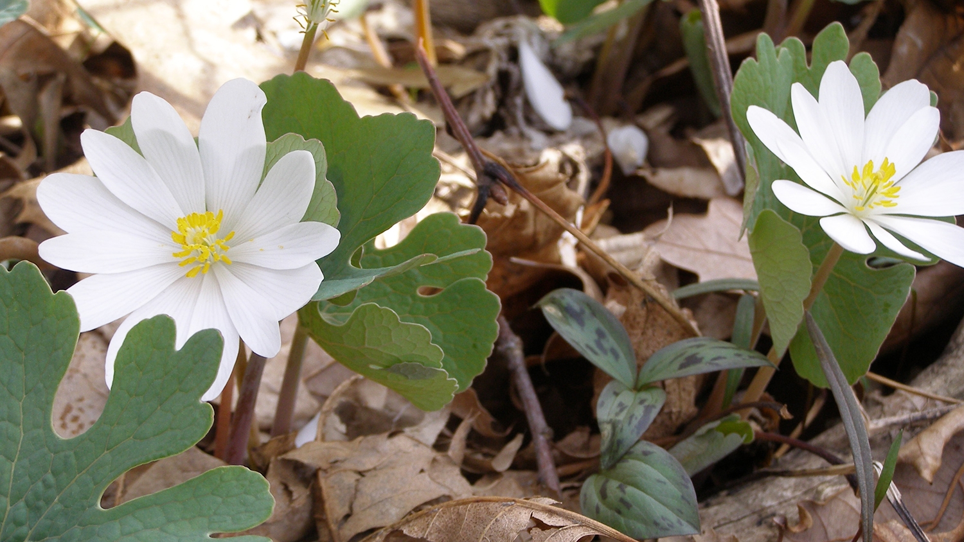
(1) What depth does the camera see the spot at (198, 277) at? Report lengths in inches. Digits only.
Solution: 5.6
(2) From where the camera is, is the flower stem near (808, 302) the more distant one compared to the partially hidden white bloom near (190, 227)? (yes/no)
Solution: yes
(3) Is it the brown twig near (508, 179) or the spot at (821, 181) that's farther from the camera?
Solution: brown twig near (508, 179)
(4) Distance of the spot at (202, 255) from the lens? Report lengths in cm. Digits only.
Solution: 13.8
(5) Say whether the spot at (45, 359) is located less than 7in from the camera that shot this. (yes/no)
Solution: yes
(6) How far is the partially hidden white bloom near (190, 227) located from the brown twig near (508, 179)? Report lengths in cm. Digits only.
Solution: 6.8
